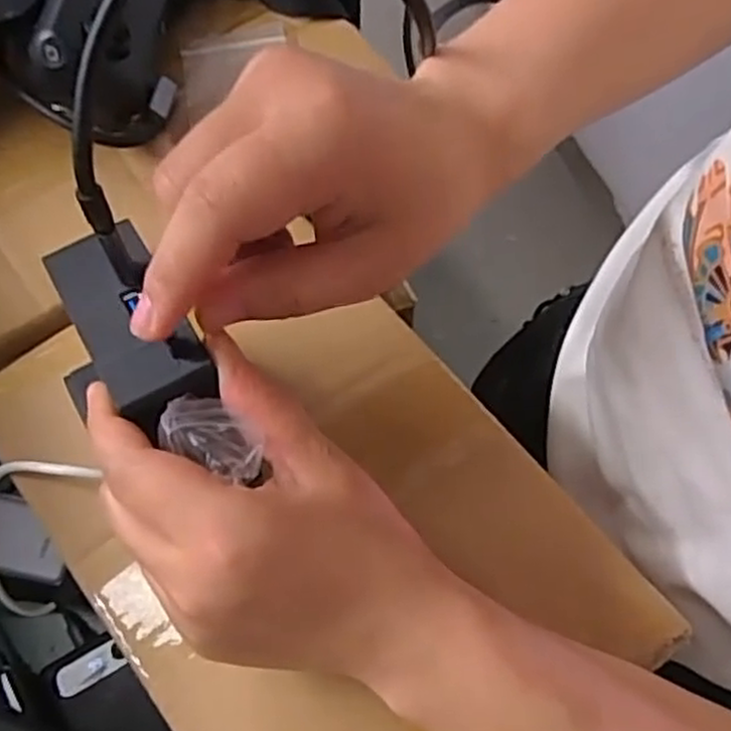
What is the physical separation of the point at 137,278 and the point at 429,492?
13.3 cm

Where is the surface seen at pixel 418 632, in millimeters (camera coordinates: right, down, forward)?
(16, 82, 215)

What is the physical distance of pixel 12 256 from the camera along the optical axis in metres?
0.349

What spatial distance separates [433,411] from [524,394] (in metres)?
0.163

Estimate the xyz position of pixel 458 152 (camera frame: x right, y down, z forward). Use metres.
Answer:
(0.027, -0.059, 0.240)

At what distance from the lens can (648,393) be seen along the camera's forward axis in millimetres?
310

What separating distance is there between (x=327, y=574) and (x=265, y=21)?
311 mm

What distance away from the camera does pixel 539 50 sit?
0.269m

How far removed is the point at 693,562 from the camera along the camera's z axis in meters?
0.301

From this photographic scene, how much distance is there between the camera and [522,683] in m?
0.213

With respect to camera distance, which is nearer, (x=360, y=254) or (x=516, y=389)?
(x=360, y=254)

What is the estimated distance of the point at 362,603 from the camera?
8.28 inches

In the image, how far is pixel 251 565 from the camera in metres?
0.194

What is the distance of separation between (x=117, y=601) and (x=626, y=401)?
224 mm

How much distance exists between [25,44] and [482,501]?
276mm

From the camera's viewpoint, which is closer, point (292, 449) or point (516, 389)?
point (292, 449)

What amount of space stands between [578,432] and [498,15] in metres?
0.187

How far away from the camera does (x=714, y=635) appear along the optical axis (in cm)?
30.8

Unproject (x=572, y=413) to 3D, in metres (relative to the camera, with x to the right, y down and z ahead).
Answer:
(0.103, 0.027, 0.380)

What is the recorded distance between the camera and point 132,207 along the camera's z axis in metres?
0.373
